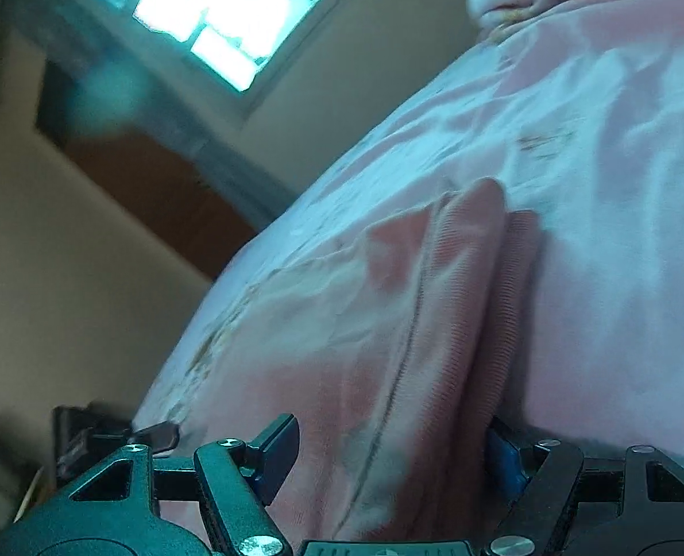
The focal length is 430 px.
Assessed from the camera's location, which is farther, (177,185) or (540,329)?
(177,185)

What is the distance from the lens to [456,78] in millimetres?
623

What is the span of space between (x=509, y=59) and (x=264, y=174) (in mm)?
1755

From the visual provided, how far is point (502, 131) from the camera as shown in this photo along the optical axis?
0.30 metres

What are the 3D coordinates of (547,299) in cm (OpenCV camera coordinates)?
(7.8, 0.7, 15.0)

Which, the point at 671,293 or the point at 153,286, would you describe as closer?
the point at 671,293

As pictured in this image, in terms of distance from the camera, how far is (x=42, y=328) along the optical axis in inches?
82.27

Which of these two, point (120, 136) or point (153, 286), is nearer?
point (120, 136)

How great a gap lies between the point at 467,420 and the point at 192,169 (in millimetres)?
2292

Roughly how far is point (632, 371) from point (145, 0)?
8.097 feet

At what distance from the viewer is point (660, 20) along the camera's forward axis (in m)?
0.18

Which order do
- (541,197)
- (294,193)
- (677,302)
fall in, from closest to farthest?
1. (677,302)
2. (541,197)
3. (294,193)

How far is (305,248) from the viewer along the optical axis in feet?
1.96

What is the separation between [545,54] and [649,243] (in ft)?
0.87

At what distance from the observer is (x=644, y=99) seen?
0.566 feet

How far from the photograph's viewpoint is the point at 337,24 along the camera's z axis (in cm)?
147.1

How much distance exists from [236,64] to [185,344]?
143.8cm

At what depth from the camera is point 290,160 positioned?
6.470 ft

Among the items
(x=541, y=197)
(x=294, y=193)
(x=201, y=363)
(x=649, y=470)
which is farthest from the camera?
(x=294, y=193)

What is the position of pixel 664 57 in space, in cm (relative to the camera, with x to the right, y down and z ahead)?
(18.8, -14.3, 17.8)

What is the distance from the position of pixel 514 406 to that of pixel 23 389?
2.67m

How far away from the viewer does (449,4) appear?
126.1 centimetres

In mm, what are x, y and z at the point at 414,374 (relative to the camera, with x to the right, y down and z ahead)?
(22, 29, 127)
